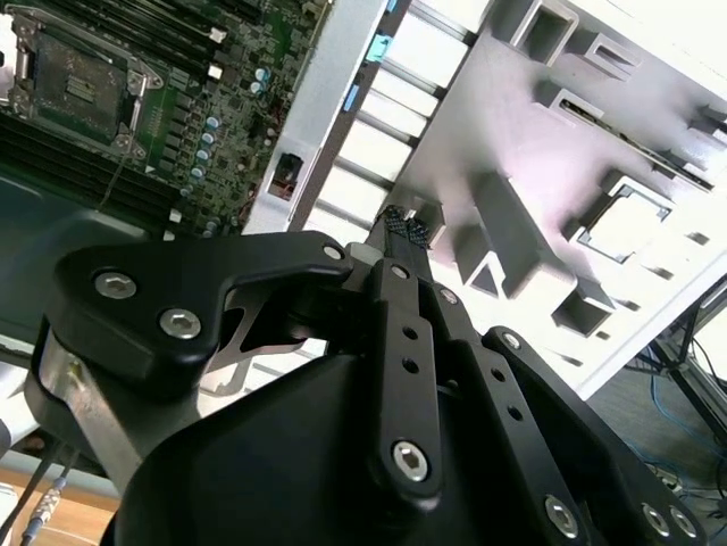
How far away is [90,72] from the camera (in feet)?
0.995

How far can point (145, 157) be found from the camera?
335mm

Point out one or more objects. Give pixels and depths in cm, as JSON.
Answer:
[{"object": "cpu", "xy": [623, 224], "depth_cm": 35.1}, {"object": "bare processor socket", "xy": [73, 73], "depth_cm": 30.4}]

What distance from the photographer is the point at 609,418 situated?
1.675 m

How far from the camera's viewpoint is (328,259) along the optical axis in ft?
0.363

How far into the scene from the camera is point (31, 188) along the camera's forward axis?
346 millimetres

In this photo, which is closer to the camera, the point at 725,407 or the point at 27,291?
the point at 27,291

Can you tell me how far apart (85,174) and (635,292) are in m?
0.477

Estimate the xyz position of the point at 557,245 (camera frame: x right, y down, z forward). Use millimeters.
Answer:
(165, -22, 380)

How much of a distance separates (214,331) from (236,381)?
20.5 centimetres

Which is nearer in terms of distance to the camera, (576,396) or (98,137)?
(576,396)

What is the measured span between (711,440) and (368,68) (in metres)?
2.111

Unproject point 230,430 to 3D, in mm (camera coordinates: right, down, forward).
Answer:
(-18, 22, 62)

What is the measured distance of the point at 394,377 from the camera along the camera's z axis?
0.256 feet

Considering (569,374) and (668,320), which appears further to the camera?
(569,374)

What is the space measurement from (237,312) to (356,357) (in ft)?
0.091

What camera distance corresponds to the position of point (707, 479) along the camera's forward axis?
6.047 ft

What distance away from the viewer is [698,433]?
1703mm
